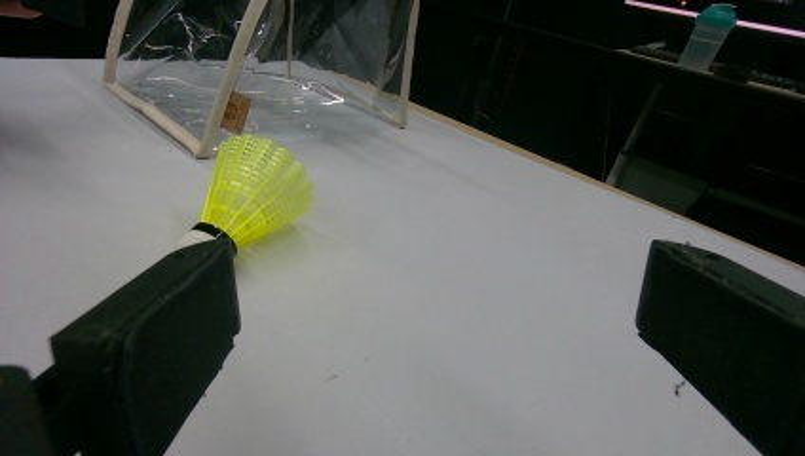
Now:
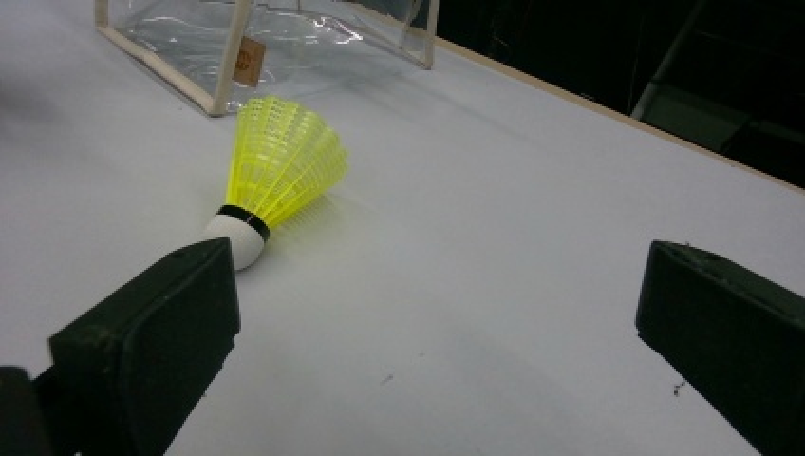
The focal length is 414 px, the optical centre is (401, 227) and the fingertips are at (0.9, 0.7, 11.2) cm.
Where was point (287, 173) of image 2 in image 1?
[256, 198]
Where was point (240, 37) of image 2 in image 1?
[229, 91]
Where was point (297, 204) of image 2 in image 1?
[264, 227]
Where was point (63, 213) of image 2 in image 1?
[49, 230]
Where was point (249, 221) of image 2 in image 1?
[219, 236]
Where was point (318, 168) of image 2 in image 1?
[285, 196]
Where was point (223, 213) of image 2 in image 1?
[196, 229]
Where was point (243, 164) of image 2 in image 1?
[218, 189]
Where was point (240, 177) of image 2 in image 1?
[214, 200]
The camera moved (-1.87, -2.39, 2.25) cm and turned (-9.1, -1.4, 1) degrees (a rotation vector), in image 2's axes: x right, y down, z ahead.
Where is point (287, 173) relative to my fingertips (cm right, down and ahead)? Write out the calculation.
Same point in image 1: (256, 198)
Lens distortion: small
Without the rotation = (256, 198) rotated by (9.1, 1.4, -1) degrees = (263, 134)
Shift in y = 134 − 173 = -39 px
Pixels from centre = 134 − 227 = -93 px
Depth = (focal length × move down − pixels from centre × move ahead) / shift = (414 × (-2.39) − (-93) × 2.25) / (-39) = (-989.46 − (-209.25)) / (-39) = -780.21 / (-39) = 20.0 cm
Right of the camera = (x − centre x) × depth / focal length = (287 − 401) × 20.0 / 414 = -5.5 cm
Down from the camera = (y − centre y) × depth / focal length = (173 − 227) × 20.0 / 414 = -2.6 cm
From the fingertips = (right, down, depth) − fingertips = (-5.5, -2.6, 20.0) − (0.9, 0.7, 11.2) = (-6.4, -3.3, 8.8) cm
Between the fingers? no
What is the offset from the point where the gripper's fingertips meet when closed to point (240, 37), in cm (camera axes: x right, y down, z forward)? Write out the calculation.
Same point in image 1: (229, 91)
Lens distortion: small, but there's too little parallax to triangulate reliably
Depth ≈ 28.5 cm
Right of the camera ≈ -11.2 cm
Down from the camera ≈ -13.2 cm
From the fingertips = (right, down, depth) − fingertips = (-11.2, -13.2, 28.5) − (0.9, 0.7, 11.2) = (-12.1, -13.9, 17.3) cm
Between the fingers? no
